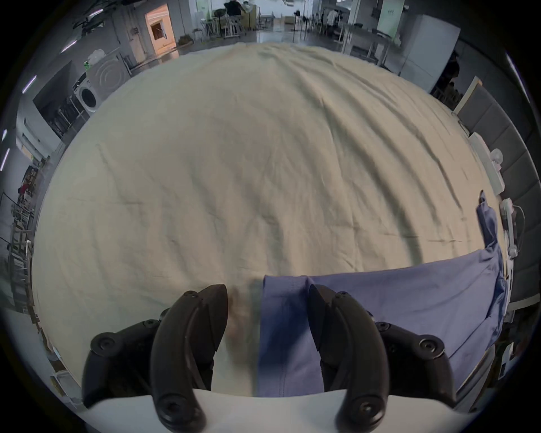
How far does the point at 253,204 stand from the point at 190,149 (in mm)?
89

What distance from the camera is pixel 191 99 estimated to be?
174 mm

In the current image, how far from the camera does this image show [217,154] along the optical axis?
131 mm

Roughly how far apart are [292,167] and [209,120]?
4.42 inches

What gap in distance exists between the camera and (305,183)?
0.396 ft

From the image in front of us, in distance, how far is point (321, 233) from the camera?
108mm

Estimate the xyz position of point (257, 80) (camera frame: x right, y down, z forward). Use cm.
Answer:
(-2.1, -21.1, 18.8)

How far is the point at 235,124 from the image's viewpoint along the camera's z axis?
0.146 m

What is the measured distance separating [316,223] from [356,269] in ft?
0.154

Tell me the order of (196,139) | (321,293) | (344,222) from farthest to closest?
1. (196,139)
2. (344,222)
3. (321,293)

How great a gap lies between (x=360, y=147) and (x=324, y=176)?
0.064 m

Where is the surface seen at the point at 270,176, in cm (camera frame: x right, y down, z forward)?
(0.0, -3.2, 12.3)

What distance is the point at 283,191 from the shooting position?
118 mm

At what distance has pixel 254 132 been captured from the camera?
141 millimetres

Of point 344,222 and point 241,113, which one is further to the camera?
point 241,113

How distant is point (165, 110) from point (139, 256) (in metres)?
0.206

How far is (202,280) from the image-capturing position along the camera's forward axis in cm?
9.5

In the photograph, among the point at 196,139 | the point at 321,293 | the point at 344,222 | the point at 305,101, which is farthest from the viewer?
the point at 305,101

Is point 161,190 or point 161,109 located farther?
point 161,109

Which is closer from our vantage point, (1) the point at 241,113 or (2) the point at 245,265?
(2) the point at 245,265

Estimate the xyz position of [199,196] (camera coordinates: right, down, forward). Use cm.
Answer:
(-5.6, -1.7, 11.6)

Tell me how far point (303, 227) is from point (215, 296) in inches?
2.90

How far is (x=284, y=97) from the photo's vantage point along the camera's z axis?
168 mm
